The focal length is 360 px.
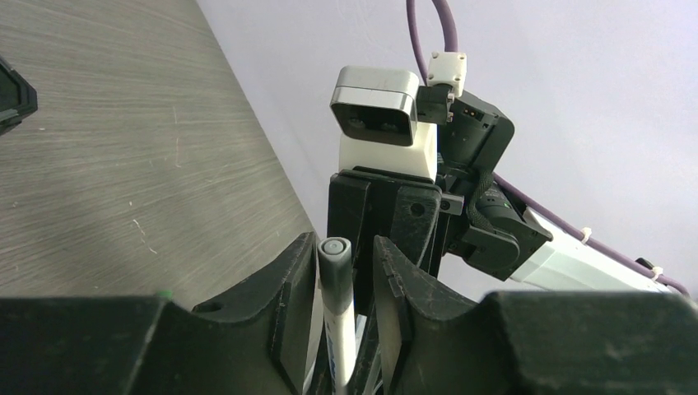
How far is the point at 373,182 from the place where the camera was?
0.201 metres

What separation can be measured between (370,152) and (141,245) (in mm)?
253

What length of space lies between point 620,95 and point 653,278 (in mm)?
375

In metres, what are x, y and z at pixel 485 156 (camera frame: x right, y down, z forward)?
(0.103, -0.032, 0.267)

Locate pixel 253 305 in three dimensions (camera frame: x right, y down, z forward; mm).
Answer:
(-20, 22, 73)

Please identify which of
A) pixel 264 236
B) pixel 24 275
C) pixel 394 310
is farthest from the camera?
pixel 264 236

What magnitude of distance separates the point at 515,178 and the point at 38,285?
65.9cm

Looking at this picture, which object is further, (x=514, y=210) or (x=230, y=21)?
(x=230, y=21)

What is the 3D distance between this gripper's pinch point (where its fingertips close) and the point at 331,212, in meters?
0.053

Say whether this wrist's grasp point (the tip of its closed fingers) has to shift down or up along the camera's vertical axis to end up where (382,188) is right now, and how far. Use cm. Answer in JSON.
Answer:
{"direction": "up", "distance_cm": 2.4}

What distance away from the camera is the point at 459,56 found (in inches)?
7.26

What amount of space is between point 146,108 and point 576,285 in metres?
0.494

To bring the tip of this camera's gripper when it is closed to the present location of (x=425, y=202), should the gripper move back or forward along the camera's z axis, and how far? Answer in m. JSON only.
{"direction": "forward", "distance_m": 0.036}

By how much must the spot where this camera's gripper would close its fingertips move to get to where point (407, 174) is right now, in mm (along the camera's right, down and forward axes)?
(37, -32, 58)

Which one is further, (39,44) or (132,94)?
(132,94)

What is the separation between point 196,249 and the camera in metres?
0.396

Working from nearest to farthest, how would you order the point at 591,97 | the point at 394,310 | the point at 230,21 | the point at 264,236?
the point at 394,310
the point at 264,236
the point at 591,97
the point at 230,21

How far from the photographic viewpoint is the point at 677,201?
0.596 m

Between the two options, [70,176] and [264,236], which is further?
[264,236]

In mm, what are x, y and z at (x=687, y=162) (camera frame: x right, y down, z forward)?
(561, -62, 583)

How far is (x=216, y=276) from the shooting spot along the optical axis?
0.407 metres

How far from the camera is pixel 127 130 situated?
37.8cm

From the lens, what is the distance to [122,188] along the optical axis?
1.117ft

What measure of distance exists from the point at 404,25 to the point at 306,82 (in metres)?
0.206

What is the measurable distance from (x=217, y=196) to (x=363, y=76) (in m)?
0.350

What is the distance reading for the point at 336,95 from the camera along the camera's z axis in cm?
17.6

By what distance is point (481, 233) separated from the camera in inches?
10.84
